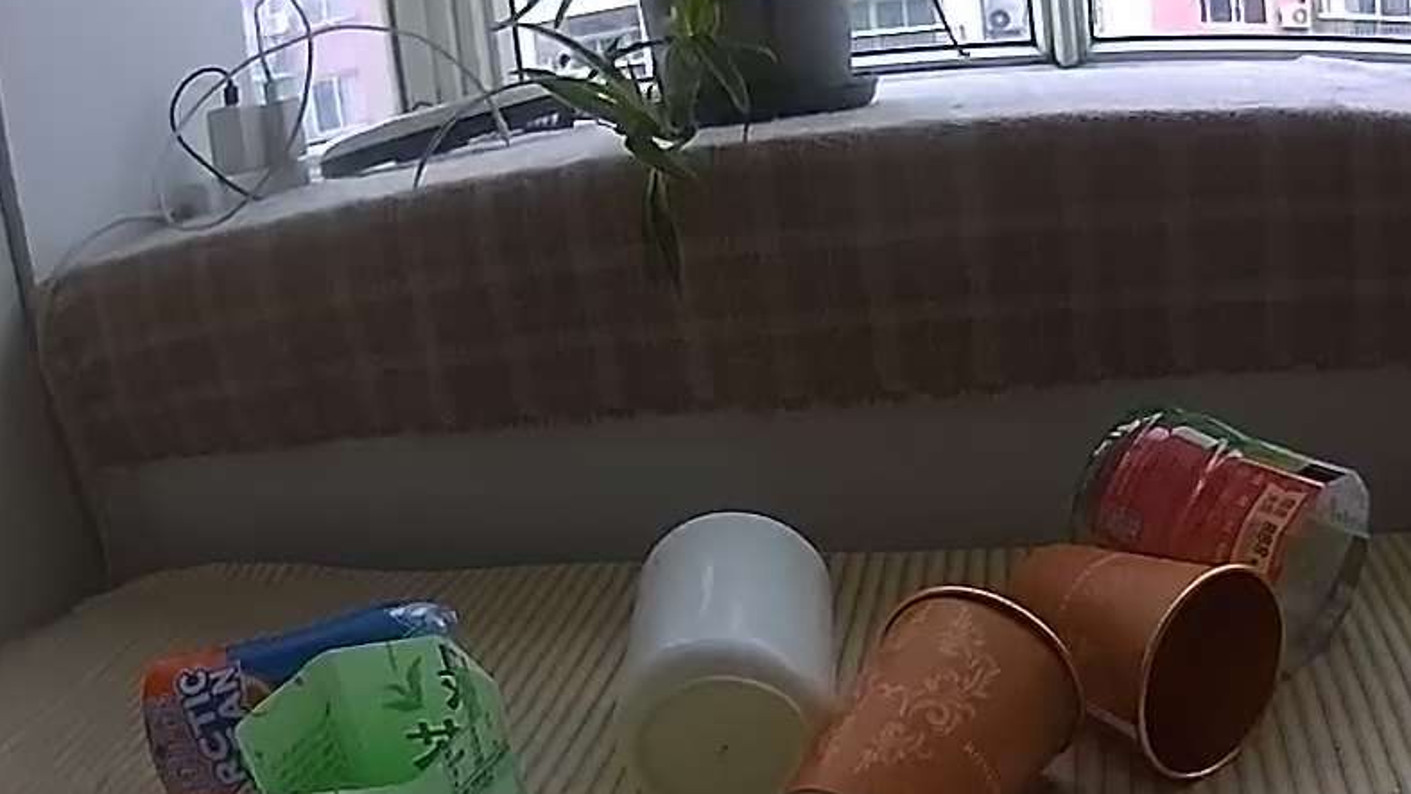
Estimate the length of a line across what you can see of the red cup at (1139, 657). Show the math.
True size ≈ 6.0 cm
Endpoints: (1130, 740), (1152, 556)
Size in the image = √((1152 − 1130)² + (740 − 556)²) = 185 px
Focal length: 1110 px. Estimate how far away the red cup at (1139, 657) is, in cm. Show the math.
Distance = focal length × true size ÷ size in the image = 1110 × 6.0 ÷ 185 = 36.0 cm
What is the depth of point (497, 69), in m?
1.232
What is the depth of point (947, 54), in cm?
122.3
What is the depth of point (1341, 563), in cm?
40.5
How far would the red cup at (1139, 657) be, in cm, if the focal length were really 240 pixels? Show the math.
Distance = focal length × true size ÷ size in the image = 240 × 6.0 ÷ 185 = 7.8 cm
